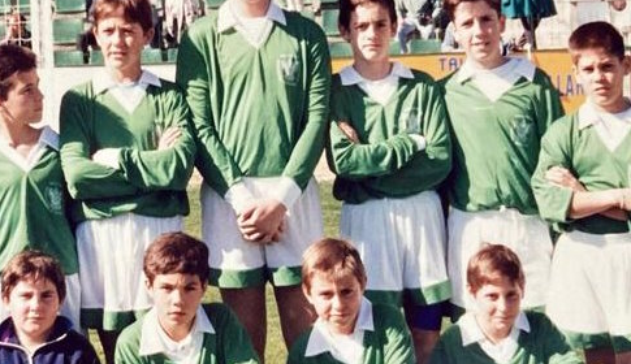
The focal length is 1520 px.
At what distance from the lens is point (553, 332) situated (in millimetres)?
4834

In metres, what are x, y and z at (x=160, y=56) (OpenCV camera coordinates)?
(-1.89, -1.53, 18.49)

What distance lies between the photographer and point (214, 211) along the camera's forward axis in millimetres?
5078

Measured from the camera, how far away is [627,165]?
16.0 feet

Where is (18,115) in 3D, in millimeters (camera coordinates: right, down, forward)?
(-959, -218, 4867)

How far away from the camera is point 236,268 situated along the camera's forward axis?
16.5 feet

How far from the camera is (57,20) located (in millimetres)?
19510

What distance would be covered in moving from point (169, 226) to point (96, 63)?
1328 centimetres

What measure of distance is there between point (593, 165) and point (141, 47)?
153 centimetres

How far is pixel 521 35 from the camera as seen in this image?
18.6m

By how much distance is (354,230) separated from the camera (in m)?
5.17

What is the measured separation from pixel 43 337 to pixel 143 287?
1.73ft

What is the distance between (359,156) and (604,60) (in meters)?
0.83

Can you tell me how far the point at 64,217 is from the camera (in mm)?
4938

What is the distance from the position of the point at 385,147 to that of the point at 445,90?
1.31 ft

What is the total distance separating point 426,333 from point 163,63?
13479mm

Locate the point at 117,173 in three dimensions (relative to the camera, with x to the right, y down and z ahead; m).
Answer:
(-0.63, -0.03, 4.83)

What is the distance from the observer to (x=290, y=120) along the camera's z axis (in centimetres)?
503
